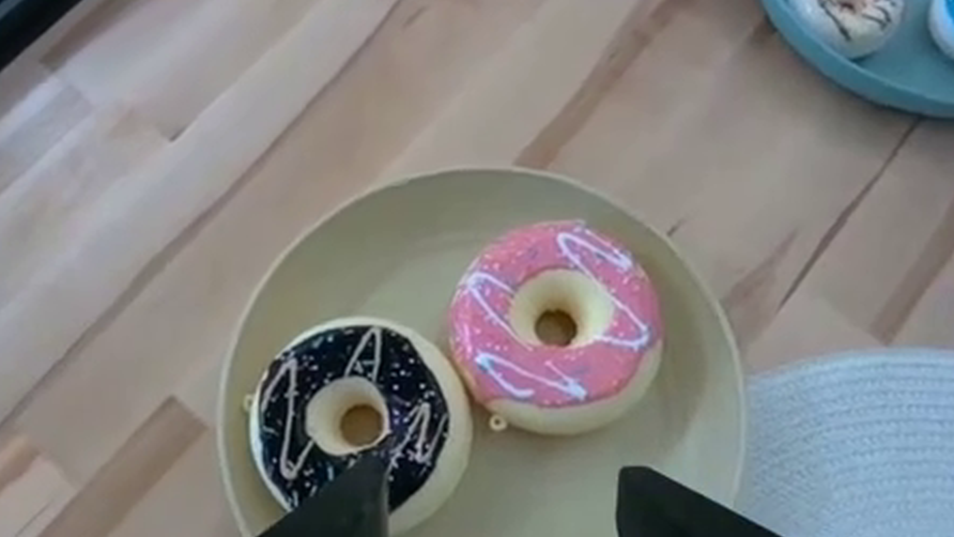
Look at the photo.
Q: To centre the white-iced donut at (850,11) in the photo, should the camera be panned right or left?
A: right
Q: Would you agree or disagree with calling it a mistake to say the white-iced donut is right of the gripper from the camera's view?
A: disagree
